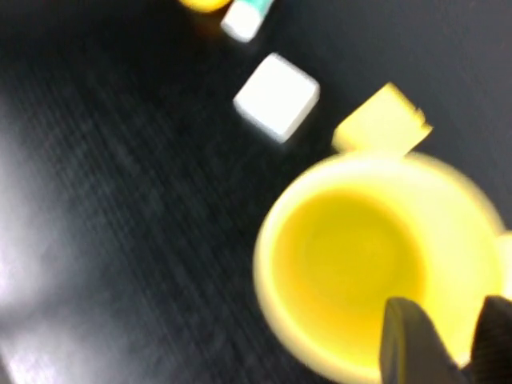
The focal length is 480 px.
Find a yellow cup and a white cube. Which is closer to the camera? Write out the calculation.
Yellow cup: at (370, 227), depth ≈ 26.2 cm
White cube: at (280, 95), depth ≈ 29.7 cm
Depths: 26.2 < 29.7
Closer: yellow cup
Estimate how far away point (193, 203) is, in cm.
30.4
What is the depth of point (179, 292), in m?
0.30
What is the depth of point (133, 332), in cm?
29.5
